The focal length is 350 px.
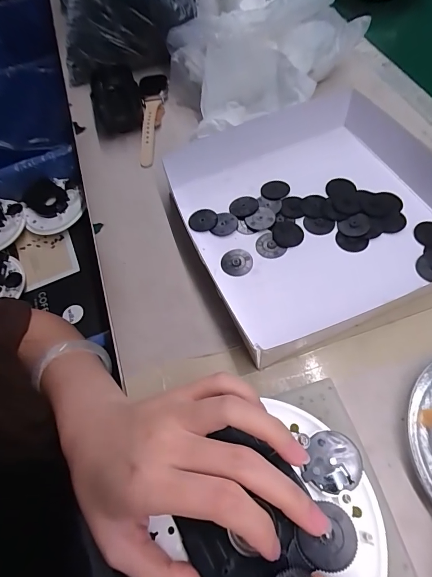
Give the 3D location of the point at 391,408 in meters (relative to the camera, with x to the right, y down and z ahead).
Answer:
(0.118, 0.081, 0.238)

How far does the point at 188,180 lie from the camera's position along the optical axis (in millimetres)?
362

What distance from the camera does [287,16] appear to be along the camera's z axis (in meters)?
0.345

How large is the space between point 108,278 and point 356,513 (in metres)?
0.248

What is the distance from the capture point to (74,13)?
1.505 feet

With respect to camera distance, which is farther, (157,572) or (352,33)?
(352,33)

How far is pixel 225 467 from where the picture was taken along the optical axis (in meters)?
0.150

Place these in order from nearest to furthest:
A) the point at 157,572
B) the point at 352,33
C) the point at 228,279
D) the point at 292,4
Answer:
the point at 157,572, the point at 228,279, the point at 292,4, the point at 352,33

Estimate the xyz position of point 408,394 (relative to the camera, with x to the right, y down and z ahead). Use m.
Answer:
(0.132, 0.073, 0.240)

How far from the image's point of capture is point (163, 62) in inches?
18.30

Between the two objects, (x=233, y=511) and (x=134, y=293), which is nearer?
(x=233, y=511)

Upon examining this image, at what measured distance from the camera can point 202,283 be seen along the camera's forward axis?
29.9 cm

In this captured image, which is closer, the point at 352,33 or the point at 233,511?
the point at 233,511

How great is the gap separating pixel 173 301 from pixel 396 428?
187mm

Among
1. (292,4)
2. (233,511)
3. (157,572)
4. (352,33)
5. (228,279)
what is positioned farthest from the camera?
(352,33)

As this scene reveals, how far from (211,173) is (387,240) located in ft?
0.593

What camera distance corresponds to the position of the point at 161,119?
0.419 meters

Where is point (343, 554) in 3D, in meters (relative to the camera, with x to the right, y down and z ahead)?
(0.058, 0.121, 0.160)

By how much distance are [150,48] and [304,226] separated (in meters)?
0.337

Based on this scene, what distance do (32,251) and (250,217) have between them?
1.660 ft

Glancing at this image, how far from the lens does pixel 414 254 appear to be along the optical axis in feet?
0.941

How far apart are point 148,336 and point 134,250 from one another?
0.088 metres

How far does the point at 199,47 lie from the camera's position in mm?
386
